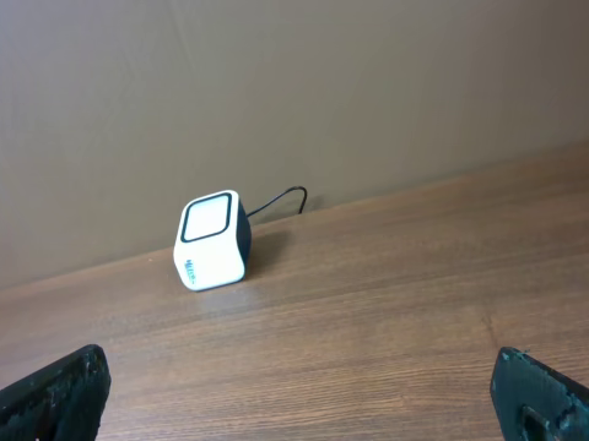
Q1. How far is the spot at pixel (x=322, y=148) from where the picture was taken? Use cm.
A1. 61.2 cm

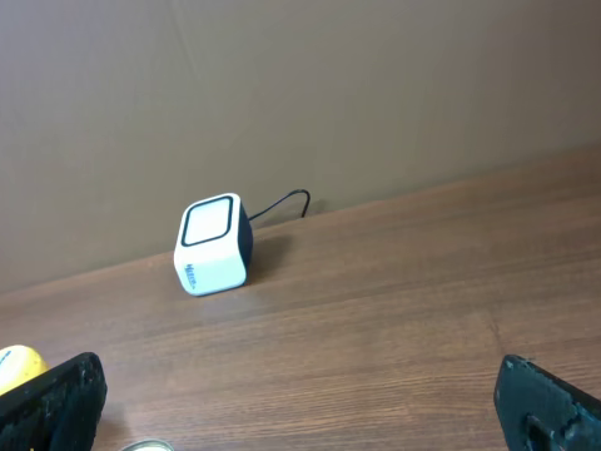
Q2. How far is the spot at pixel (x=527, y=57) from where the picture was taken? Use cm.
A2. 52.7 cm

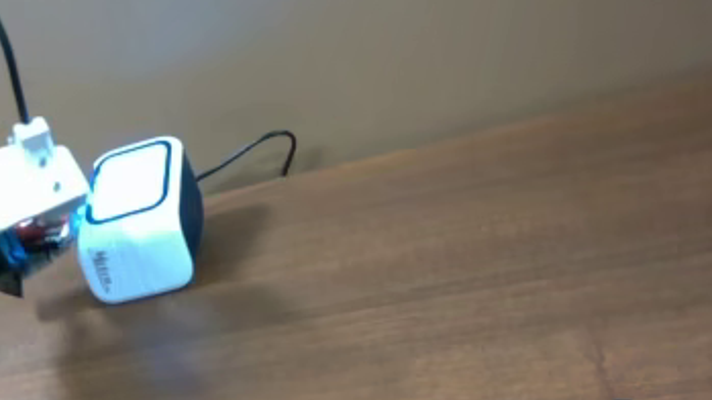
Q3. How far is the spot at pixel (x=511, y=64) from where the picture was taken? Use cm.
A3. 61.2 cm

